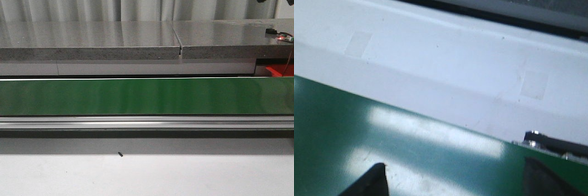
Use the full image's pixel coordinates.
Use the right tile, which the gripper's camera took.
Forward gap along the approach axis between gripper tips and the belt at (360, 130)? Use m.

Roughly 0.171 metres.

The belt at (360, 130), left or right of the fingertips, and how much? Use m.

Left: 0.105 metres.

